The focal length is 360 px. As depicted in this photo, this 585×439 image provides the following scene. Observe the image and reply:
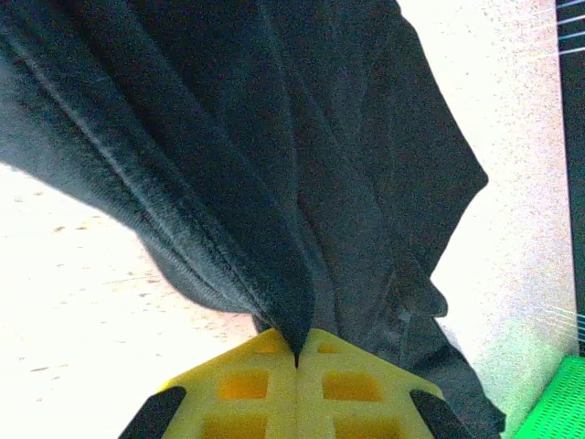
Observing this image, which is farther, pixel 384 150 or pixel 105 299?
pixel 384 150

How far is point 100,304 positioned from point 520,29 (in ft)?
1.538

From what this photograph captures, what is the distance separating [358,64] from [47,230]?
0.221m

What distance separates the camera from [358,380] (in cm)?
7.0

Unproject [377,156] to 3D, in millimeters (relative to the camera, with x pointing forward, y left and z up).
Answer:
(284, -67, 50)

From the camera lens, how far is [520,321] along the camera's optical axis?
51.2 centimetres

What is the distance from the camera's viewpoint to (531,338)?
55.0 cm

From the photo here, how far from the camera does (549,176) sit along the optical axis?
0.490 meters

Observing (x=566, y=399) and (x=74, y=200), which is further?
(x=566, y=399)

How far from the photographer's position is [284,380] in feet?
0.219

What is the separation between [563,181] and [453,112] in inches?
12.55

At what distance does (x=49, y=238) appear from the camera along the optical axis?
16.1 centimetres

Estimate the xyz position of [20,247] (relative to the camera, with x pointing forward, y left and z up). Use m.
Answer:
(0.156, 0.120, -0.013)

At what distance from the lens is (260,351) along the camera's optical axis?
0.077 m

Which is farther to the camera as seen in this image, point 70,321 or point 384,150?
point 384,150

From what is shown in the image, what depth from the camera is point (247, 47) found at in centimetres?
19.1

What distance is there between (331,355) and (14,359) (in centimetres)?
16.4

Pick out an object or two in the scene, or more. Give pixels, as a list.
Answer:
- black shirt (274, 155)
